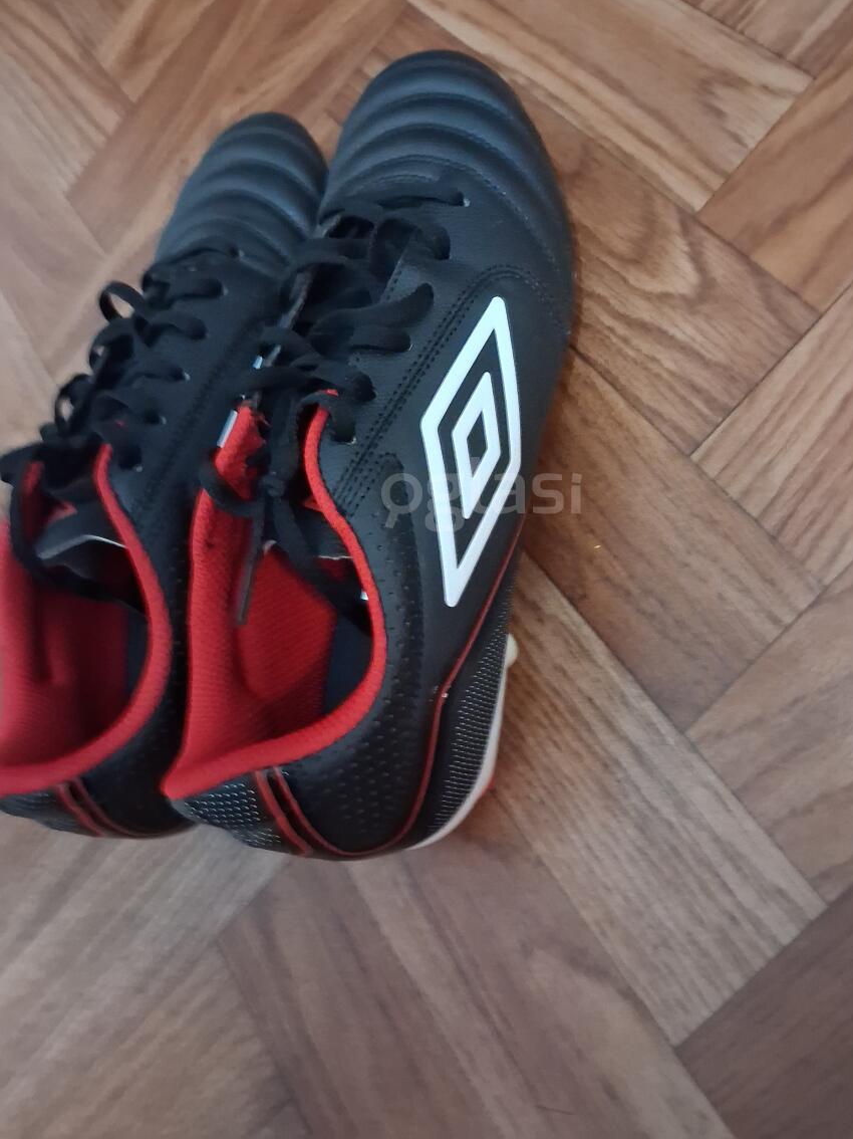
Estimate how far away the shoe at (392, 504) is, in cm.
31.9
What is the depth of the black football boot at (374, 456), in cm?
31.9
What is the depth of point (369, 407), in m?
0.27
